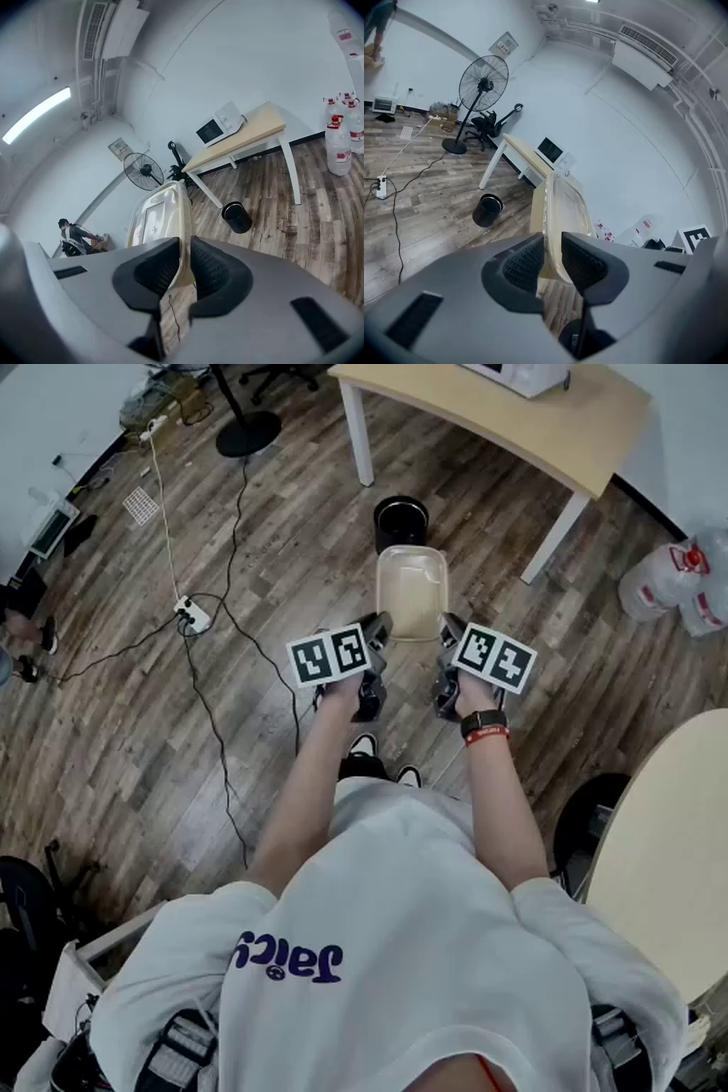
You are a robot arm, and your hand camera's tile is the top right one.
the floor fan at (483, 89) camera depth: 1.09 metres.
distance camera to the spot at (535, 134): 2.09 metres.
depth of the spot at (531, 111): 2.02 metres.
the spot at (472, 226) depth value: 0.91 metres.
range to the spot at (544, 163): 1.20 metres.
measured depth of the spot at (608, 231): 1.79 metres.
